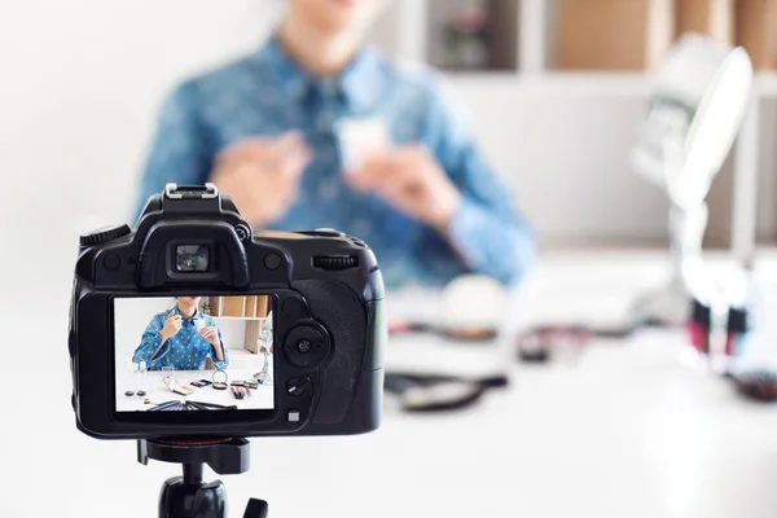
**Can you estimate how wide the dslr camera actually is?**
15.4 cm

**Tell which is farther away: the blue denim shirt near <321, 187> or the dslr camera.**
the blue denim shirt

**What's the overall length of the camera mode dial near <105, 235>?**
2.4 cm

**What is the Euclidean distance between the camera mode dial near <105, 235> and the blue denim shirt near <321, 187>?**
113.8 cm

